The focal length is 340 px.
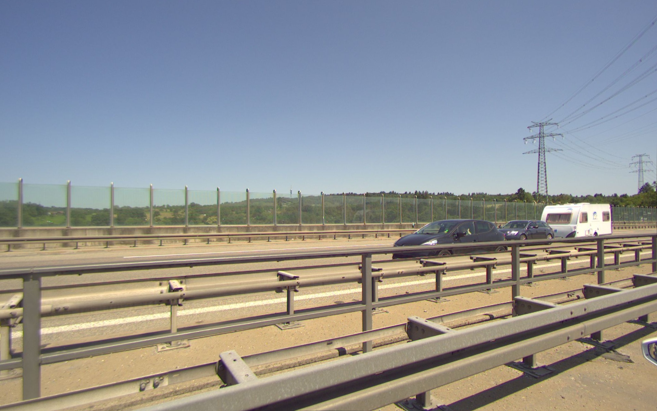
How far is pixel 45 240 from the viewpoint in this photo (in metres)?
17.0

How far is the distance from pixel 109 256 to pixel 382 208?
2098 cm

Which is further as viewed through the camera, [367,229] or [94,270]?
[367,229]

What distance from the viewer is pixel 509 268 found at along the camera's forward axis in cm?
925

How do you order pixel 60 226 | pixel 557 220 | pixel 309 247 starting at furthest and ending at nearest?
pixel 557 220
pixel 60 226
pixel 309 247

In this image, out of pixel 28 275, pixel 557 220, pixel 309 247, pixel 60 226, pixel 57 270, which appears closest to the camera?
pixel 28 275

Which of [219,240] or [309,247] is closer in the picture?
[309,247]

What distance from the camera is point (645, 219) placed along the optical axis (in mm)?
60187

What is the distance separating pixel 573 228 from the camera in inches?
890

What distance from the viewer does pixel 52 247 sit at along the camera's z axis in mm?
17452

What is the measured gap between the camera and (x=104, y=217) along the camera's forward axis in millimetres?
19515

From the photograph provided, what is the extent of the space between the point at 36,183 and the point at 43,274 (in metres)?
12.2

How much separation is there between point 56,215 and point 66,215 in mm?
440

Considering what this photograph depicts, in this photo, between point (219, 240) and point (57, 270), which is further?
point (219, 240)

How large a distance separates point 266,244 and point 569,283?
15881 mm

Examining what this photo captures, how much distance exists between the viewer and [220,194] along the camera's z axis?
22697 millimetres

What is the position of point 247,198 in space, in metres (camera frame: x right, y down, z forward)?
(-5.69, -0.47, 23.63)

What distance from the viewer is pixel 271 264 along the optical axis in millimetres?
10835

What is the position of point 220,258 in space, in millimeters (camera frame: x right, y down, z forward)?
(-4002, 1905, 12539)

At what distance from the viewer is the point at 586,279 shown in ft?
22.9

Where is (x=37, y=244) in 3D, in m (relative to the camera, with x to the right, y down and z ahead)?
(-15.26, 1.99, 17.80)

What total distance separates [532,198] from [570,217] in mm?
20564

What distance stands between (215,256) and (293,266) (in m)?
4.75
